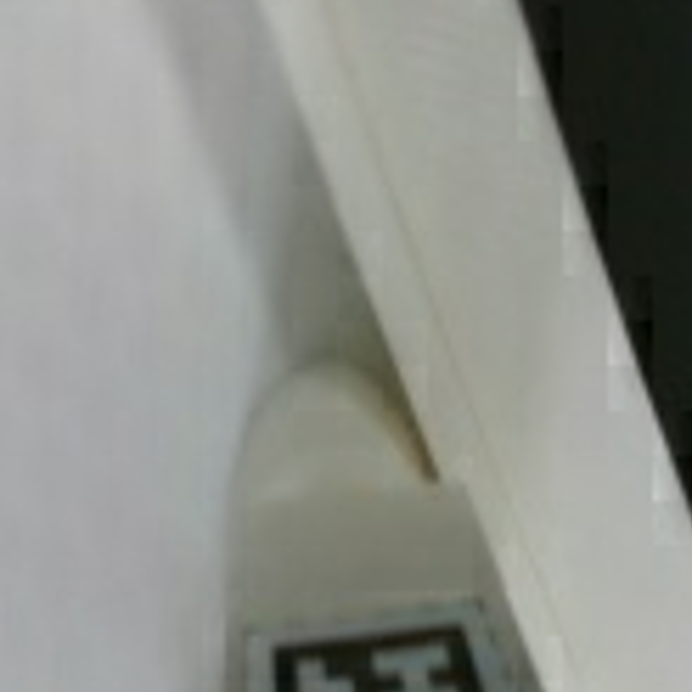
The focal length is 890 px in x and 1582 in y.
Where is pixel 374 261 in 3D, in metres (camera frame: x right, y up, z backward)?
(0.004, 0.006, -0.114)

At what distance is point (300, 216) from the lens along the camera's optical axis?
13.8cm

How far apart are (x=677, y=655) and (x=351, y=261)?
0.06m

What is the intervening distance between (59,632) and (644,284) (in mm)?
101

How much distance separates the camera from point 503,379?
0.12 m

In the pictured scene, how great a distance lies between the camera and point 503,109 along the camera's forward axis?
11.3cm

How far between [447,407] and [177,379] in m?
0.05

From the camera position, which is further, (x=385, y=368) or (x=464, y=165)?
(x=385, y=368)

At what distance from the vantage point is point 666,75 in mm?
144

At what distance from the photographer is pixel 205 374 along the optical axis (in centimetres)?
14.0

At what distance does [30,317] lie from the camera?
0.14m

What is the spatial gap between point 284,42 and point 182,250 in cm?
3.5

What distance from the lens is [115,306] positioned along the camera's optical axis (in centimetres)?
13.7

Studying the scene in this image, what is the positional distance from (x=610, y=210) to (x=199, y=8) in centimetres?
6.8

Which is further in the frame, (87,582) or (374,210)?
(87,582)

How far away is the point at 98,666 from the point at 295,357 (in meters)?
0.04

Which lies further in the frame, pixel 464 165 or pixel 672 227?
pixel 672 227

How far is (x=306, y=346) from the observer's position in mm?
140

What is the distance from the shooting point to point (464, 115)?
113 millimetres

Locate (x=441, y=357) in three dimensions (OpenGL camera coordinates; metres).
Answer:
(0.013, -0.001, -0.116)

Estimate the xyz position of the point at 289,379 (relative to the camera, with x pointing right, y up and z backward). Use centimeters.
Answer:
(-0.9, -0.3, -14.0)
